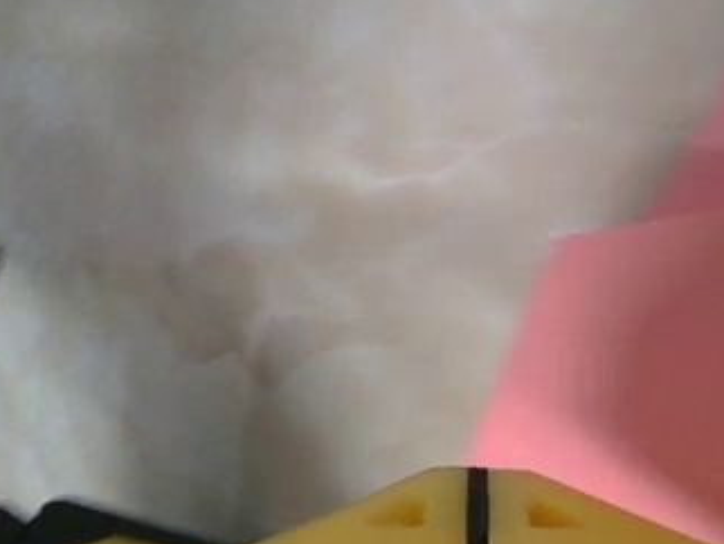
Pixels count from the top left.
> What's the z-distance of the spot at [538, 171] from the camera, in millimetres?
119
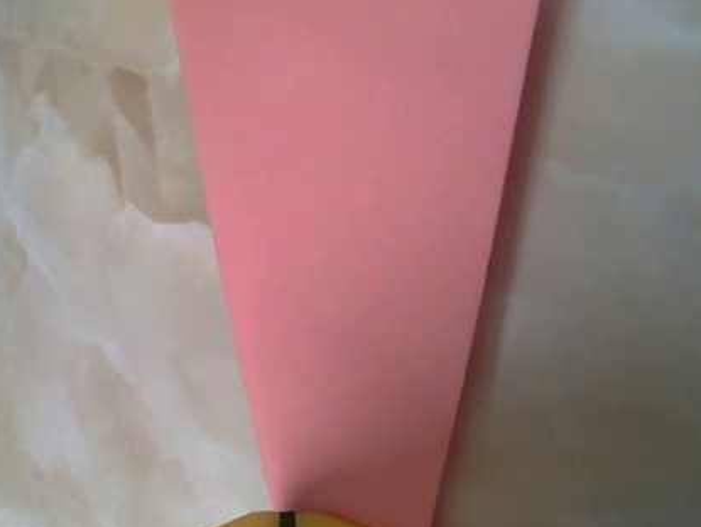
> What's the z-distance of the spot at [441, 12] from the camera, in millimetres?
72
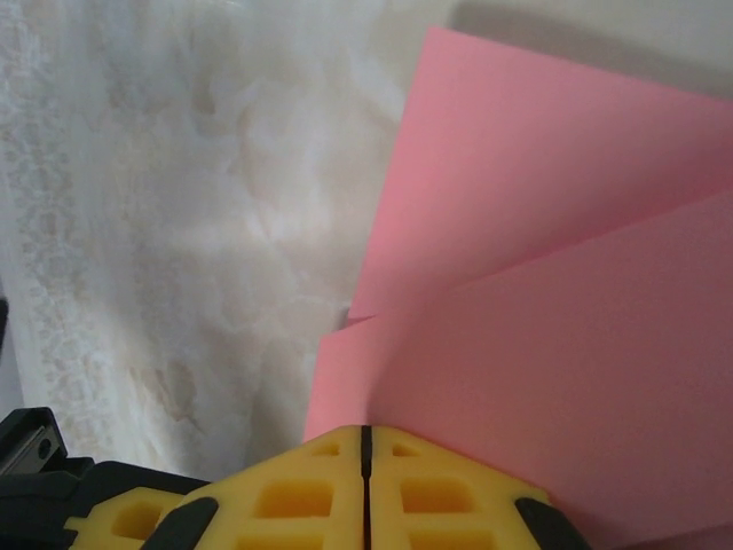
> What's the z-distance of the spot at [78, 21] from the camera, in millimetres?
195
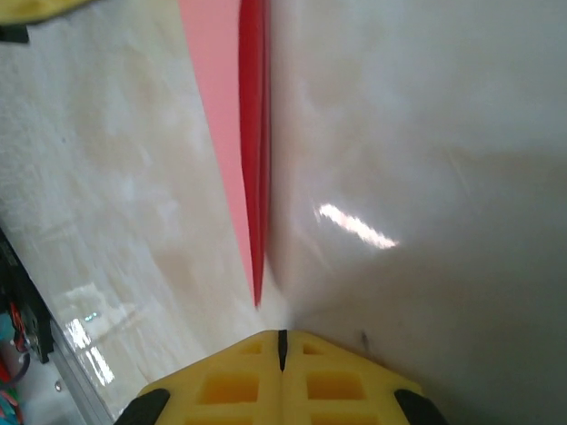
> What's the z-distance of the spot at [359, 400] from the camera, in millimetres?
61
